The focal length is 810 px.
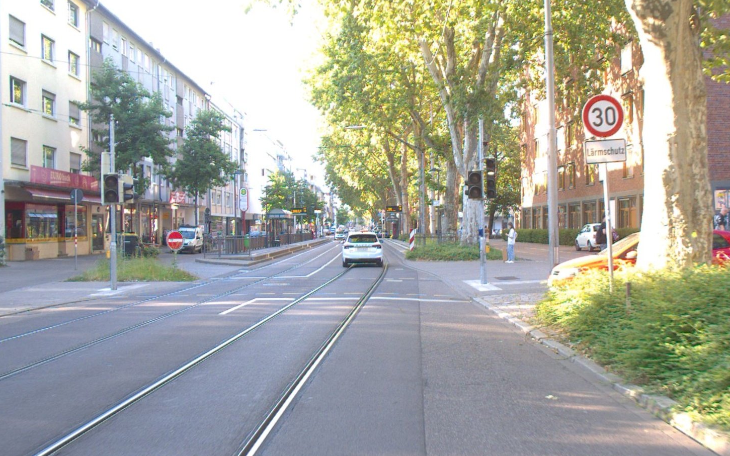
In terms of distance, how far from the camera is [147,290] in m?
22.3

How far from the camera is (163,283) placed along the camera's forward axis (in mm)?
25520

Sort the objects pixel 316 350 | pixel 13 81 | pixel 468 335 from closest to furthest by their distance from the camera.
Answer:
pixel 316 350 < pixel 468 335 < pixel 13 81

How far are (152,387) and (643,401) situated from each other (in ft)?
15.7

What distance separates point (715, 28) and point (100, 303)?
44.7 feet

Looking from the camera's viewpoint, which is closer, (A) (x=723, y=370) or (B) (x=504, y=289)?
(A) (x=723, y=370)

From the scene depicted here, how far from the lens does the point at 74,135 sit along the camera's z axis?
47.8m

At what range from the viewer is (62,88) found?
151 ft

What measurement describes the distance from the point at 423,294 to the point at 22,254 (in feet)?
91.5

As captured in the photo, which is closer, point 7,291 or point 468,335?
point 468,335

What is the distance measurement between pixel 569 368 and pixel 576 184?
5398 centimetres

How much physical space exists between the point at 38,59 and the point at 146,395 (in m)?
39.2

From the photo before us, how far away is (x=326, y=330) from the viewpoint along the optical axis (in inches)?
496

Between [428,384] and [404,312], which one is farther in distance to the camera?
[404,312]

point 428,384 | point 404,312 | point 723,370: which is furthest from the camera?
point 404,312

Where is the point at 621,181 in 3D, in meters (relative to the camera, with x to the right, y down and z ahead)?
(16.07, -2.81, 50.55)

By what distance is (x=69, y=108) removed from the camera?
154 feet

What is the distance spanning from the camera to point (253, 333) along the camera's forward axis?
1248 cm

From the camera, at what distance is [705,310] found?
832 centimetres

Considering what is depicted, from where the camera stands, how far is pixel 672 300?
27.9 ft

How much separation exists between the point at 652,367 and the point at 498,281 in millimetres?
15361

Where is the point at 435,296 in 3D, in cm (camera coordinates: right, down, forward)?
(166, 154, 1912)

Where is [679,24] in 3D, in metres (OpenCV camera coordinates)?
(4.82, -2.97, 12.34)
